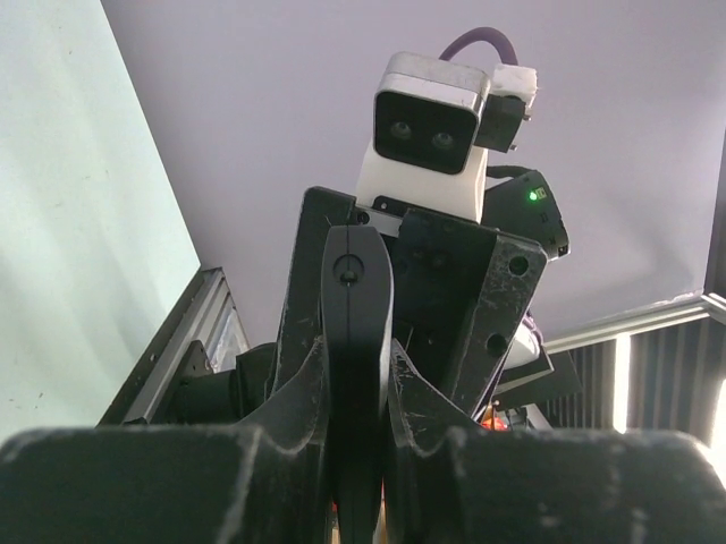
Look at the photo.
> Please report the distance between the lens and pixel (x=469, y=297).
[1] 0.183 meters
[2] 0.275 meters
1
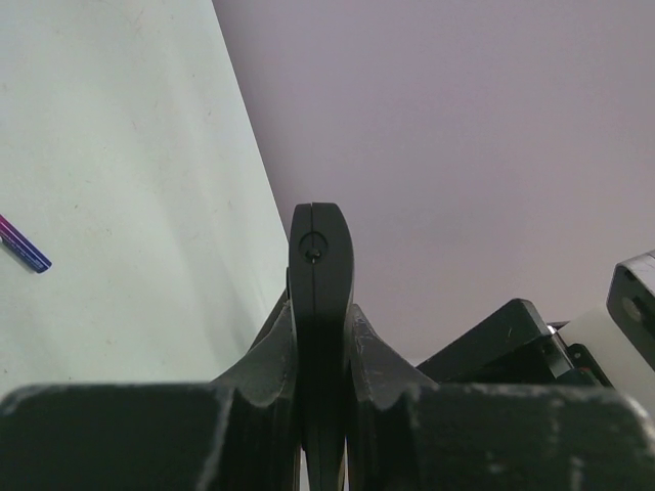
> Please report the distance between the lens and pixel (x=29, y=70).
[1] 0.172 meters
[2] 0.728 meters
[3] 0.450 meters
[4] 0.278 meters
4
